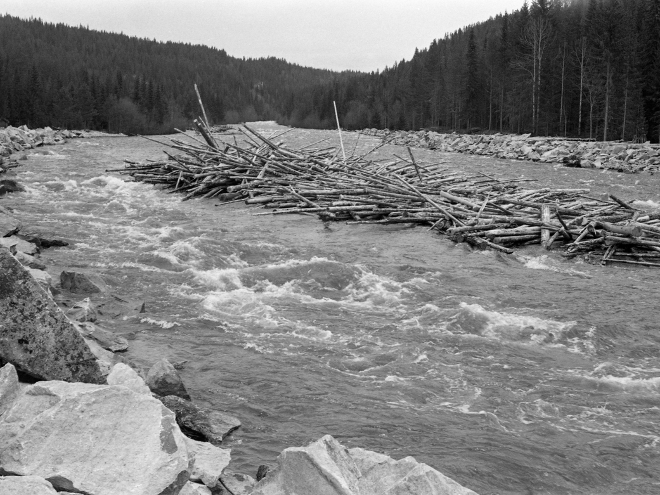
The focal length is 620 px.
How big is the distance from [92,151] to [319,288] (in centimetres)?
3418

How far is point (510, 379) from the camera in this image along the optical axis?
658 centimetres

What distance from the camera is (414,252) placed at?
12241mm

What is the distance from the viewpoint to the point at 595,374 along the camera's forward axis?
6752 mm

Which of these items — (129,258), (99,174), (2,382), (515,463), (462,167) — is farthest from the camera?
(462,167)

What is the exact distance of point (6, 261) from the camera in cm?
466

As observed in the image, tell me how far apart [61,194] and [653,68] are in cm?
4484

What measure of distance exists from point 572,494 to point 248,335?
4.26m

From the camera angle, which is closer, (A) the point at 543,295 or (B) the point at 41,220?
(A) the point at 543,295

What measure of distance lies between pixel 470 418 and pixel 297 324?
3057mm

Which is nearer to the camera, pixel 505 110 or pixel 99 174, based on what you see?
pixel 99 174

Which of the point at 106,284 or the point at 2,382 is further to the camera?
the point at 106,284

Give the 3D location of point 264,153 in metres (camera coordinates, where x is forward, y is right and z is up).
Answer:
(20.99, -2.24, 3.21)

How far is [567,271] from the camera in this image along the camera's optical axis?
36.1 ft

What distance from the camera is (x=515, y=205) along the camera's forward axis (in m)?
14.6

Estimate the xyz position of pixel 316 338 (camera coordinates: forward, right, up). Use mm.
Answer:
(7676, -174, -1136)

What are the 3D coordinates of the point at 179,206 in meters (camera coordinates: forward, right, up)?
(17.27, -4.21, 1.14)

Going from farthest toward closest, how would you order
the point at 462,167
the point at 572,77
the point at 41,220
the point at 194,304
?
the point at 572,77, the point at 462,167, the point at 41,220, the point at 194,304

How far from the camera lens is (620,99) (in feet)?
158

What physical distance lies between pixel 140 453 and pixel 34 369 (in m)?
1.81

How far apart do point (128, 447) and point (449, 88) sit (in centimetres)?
7960

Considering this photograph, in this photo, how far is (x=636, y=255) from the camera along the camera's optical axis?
1183cm

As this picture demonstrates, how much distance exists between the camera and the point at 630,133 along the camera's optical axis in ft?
160
